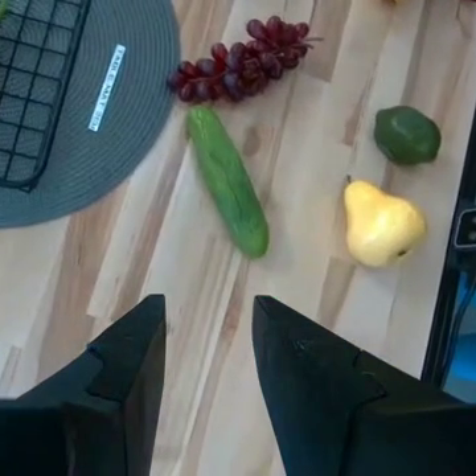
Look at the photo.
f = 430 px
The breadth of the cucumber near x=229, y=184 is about 1.5in.
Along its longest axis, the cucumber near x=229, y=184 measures 6.3in.
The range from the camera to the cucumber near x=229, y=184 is 16.1in.
